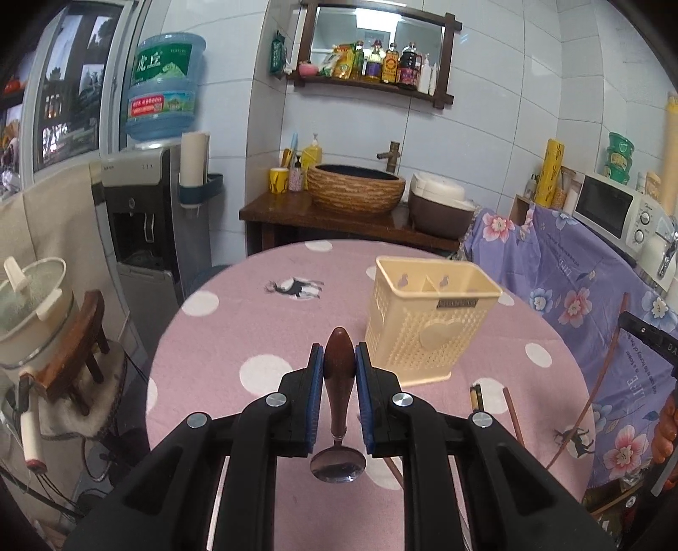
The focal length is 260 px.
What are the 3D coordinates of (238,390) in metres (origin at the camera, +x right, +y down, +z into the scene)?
(-0.124, 0.130, 0.282)

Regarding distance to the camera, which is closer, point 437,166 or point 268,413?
point 268,413

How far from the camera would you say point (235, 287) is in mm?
457

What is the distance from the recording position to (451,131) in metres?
1.020

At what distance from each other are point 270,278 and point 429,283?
0.315 metres

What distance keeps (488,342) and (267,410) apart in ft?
1.490

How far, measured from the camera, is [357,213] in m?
0.885

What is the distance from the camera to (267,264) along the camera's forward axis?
54.3 cm

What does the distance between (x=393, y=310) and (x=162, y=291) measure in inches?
34.15

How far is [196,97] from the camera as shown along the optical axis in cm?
66.4

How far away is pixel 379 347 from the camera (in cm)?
27.6

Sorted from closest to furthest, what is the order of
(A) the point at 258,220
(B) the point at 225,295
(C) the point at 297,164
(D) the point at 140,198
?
(B) the point at 225,295
(D) the point at 140,198
(A) the point at 258,220
(C) the point at 297,164

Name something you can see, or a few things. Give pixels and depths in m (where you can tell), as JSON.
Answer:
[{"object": "spoon", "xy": [337, 462]}, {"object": "cream utensil basket", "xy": [428, 321], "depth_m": 0.254}, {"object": "pink dotted bench", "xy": [237, 334], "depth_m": 0.362}]

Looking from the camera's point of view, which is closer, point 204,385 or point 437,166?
point 204,385

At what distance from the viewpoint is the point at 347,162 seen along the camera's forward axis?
3.786ft

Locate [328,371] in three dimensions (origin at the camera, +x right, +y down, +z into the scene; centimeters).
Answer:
(-0.5, 4.0, 11.5)

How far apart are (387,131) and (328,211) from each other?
0.550 meters

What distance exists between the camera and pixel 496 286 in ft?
0.868
